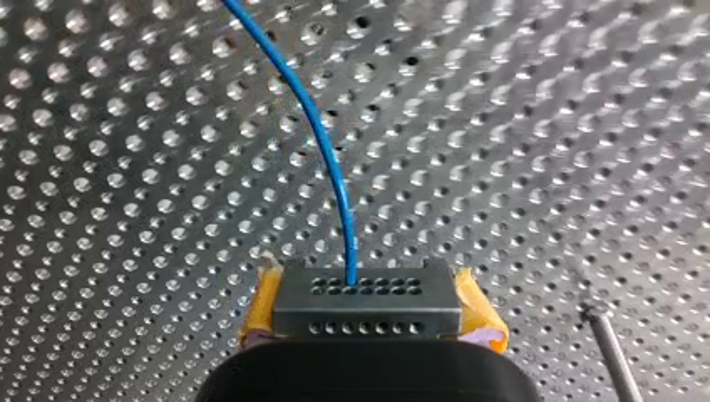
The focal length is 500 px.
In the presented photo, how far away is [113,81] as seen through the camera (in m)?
0.235

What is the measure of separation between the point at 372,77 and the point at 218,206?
0.372 ft

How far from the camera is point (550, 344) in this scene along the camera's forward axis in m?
0.339

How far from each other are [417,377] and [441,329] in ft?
0.106

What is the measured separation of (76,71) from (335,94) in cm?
12.0

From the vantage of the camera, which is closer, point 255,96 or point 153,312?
point 255,96

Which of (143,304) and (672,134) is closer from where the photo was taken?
(672,134)

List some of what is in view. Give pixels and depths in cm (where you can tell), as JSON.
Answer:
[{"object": "post", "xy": [610, 355], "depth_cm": 29.4}, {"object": "blue cable", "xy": [324, 133]}, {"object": "perforated table", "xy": [126, 168], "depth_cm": 26.6}]

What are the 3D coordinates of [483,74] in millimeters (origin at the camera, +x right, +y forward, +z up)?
(56, 225, 63)

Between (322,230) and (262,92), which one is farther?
(322,230)

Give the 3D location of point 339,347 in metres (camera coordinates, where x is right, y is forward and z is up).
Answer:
(-0.003, 0.082, -0.022)

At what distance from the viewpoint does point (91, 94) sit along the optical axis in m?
0.240

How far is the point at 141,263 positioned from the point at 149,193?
57 mm

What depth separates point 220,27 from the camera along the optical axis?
218mm

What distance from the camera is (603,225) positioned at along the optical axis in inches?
10.80

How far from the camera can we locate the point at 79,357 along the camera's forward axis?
37.3cm

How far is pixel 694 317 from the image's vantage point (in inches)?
12.46

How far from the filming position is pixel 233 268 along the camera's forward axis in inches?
12.14
